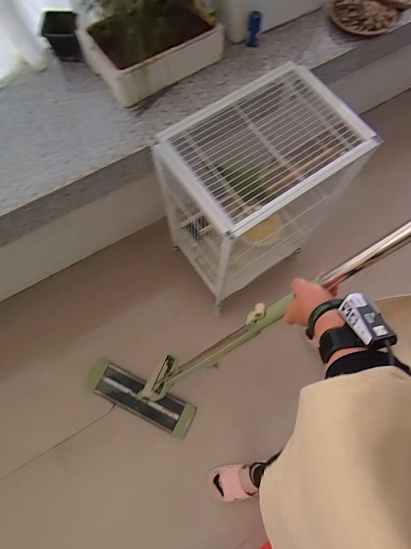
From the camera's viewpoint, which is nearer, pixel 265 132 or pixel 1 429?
pixel 265 132

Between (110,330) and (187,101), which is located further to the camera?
(110,330)

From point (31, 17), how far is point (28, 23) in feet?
0.079

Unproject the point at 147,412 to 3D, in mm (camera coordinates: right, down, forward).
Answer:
(-216, 517, 1148)

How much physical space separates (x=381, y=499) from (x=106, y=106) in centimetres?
97.7

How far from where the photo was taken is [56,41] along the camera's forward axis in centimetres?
86.4

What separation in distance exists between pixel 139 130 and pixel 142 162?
3.10 inches

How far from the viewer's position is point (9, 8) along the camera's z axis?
31.23 inches

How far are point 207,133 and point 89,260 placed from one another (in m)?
1.003

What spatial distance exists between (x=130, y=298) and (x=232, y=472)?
95.9 centimetres

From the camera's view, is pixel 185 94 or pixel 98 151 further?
pixel 185 94

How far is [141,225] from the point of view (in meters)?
1.429

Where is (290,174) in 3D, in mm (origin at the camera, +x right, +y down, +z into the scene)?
(192, -223, 702)

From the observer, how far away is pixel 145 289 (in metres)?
1.631

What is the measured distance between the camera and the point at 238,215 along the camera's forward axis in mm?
665

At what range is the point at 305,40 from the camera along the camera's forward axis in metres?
0.971

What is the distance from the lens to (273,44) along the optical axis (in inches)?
37.32

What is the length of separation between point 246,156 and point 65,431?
5.154ft

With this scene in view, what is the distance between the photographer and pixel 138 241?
1.486 metres

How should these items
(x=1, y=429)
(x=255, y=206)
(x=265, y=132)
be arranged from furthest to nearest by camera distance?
1. (x=1, y=429)
2. (x=265, y=132)
3. (x=255, y=206)

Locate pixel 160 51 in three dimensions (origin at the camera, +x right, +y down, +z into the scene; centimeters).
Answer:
(-11.3, -55.5, 79.3)

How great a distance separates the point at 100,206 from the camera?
4.348 feet

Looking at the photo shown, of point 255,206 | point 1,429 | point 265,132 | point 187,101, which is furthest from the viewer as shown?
point 1,429
